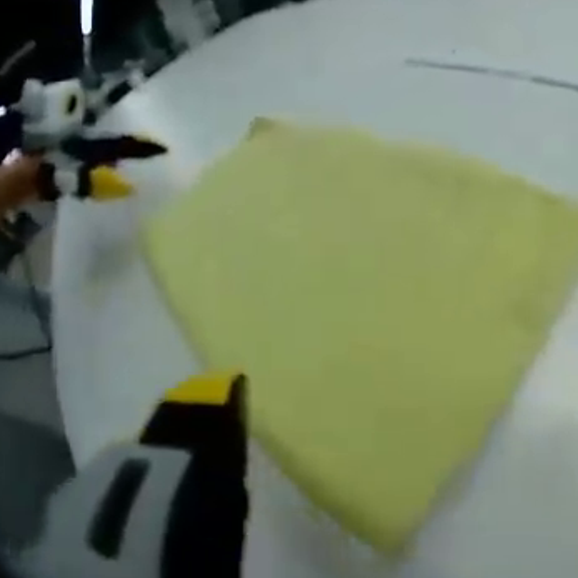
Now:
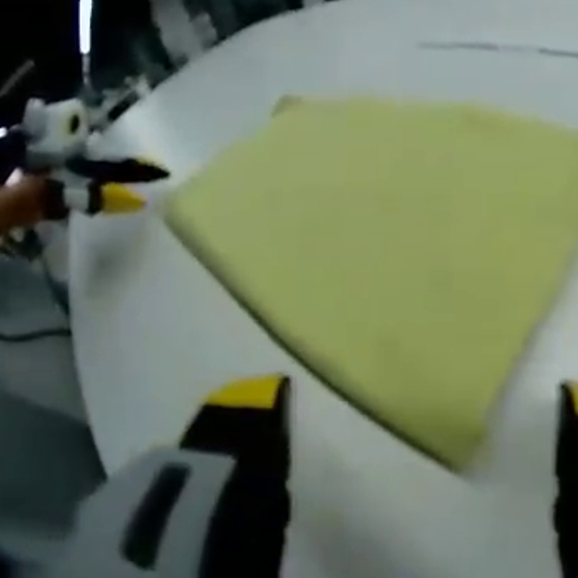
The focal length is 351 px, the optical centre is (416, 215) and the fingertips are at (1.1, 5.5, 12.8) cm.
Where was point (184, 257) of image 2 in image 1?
[149, 288]
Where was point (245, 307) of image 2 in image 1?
[202, 362]
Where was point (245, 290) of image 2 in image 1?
[203, 344]
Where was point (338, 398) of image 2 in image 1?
[289, 480]
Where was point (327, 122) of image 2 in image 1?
[297, 156]
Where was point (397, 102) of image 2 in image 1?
[372, 137]
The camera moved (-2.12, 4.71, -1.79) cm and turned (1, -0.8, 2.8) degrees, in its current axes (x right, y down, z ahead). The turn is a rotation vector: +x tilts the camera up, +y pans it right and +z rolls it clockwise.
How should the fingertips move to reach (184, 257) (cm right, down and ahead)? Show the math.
In image 1: (149, 288)
Lens distortion: too large to triangulate
Estimated depth ≈ 24.8 cm
Right of the camera ≈ -19.6 cm
Down from the camera ≈ 3.5 cm
Offset = (right, down, depth) − fingertips = (-19.6, 3.5, 24.8) − (1.1, 5.5, 12.8) = (-20.7, -2.0, 12.0) cm
Would closing now pinch that exact spot? no
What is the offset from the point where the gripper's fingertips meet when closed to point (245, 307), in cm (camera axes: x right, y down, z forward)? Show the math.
In image 1: (202, 362)
Lens distortion: too large to triangulate
Estimated depth ≈ 19.6 cm
Right of the camera ≈ -10.7 cm
Down from the camera ≈ 5.7 cm
Offset = (right, down, depth) − fingertips = (-10.7, 5.7, 19.6) − (1.1, 5.5, 12.8) = (-11.8, 0.2, 6.8) cm
Would closing now pinch that exact spot? no
